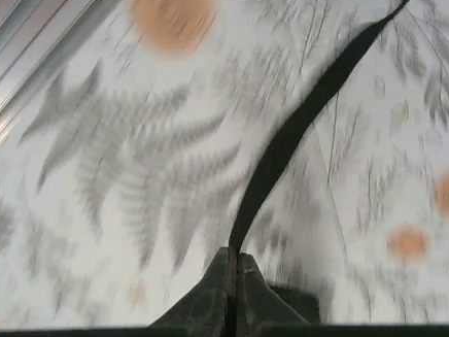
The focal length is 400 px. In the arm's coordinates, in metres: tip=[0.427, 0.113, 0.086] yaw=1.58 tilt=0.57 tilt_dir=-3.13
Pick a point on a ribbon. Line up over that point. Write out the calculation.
Ribbon: pixel (304, 130)
Spot straight below the gripper: (238, 199)
Offset right in the image: about 0.034 m
Offset up in the image: about 0.038 m
Image right, in the arm's axes = (cos(yaw), sin(yaw)) = (cos(1.58), sin(1.58)) = (-0.009, 1.000)
Image up, in the arm's axes = (-sin(yaw), cos(yaw)) = (-1.000, -0.009)
Move = offset right * image right + offset up * image up = 0.034 * (-0.009, 1.000) + 0.038 * (-1.000, -0.009) = (-0.038, 0.034) m
New position = tip + move = (0.427, 0.113) + (-0.038, 0.034) = (0.389, 0.147) m
Distance to move = sqrt((-0.038)^2 + 0.034^2) = 0.051 m
Lined up before moving (within 0.02 m)? 0.051 >= 0.02, so no
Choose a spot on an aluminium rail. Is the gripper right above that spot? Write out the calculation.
Aluminium rail: pixel (10, 83)
Spot straight below the gripper: (238, 199)
Offset right in the image: about -0.125 m
Offset up in the image: about 0.063 m
Image right, in the arm's axes = (cos(yaw), sin(yaw)) = (cos(1.58), sin(1.58)) = (-0.009, 1.000)
Image up, in the arm's axes = (-sin(yaw), cos(yaw)) = (-1.000, -0.009)
Move = offset right * image right + offset up * image up = -0.125 * (-0.009, 1.000) + 0.063 * (-1.000, -0.009) = (-0.062, -0.126) m
New position = tip + move = (0.427, 0.113) + (-0.062, -0.126) = (0.365, -0.013) m
Distance to move = sqrt((-0.062)^2 + (-0.126)^2) = 0.140 m
Lined up (within 0.02 m)? 0.140 >= 0.02, so no
